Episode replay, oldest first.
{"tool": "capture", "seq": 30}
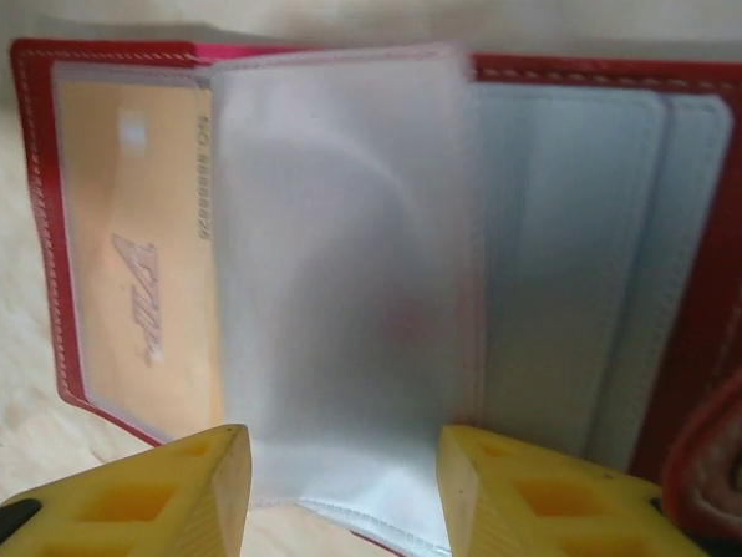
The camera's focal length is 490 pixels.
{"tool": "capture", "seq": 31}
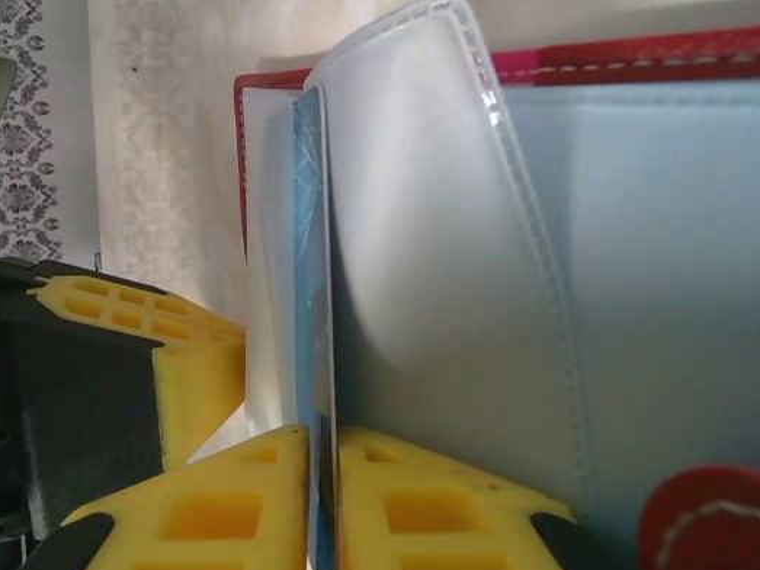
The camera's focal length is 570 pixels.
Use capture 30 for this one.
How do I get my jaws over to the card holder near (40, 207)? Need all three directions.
left by 8.3 centimeters; up by 2.9 centimeters; forward by 5.7 centimeters
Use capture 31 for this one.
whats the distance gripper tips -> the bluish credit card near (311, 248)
3.7 centimeters
